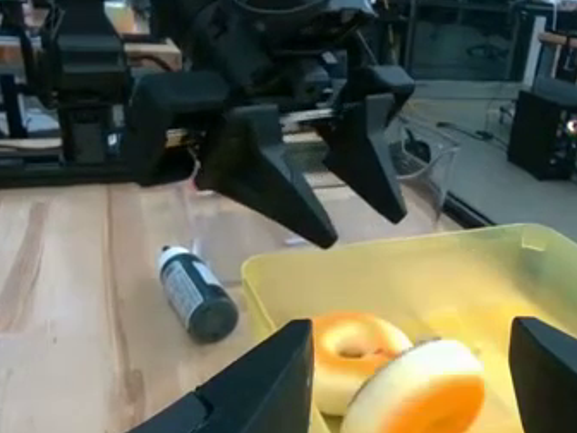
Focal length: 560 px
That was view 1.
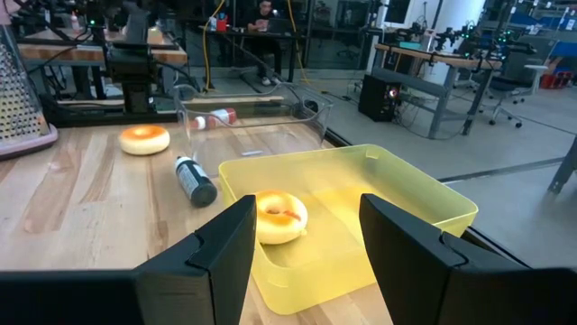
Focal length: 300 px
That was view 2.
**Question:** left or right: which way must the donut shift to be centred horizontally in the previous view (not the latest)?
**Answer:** left

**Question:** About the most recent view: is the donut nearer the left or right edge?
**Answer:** left

